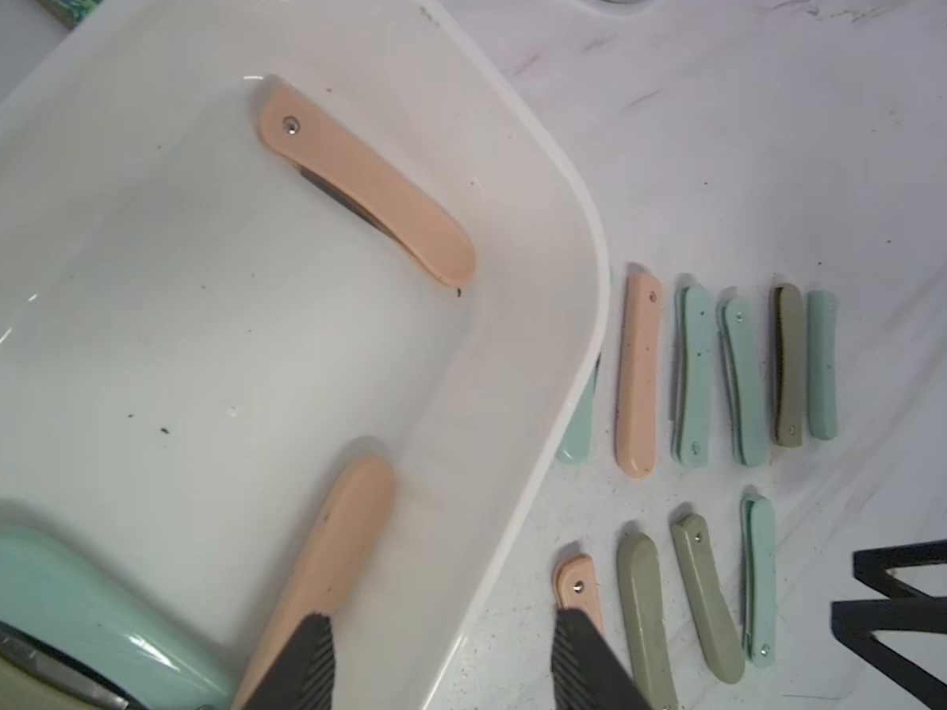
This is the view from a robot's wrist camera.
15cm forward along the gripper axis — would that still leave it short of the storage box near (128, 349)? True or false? False.
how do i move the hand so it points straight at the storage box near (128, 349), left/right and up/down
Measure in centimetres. The in-plane displacement between the gripper axis and the storage box near (128, 349) amounts to 9.3cm left and 0.6cm up.
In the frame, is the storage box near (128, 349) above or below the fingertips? The storage box near (128, 349) appears above the fingertips in the frame.
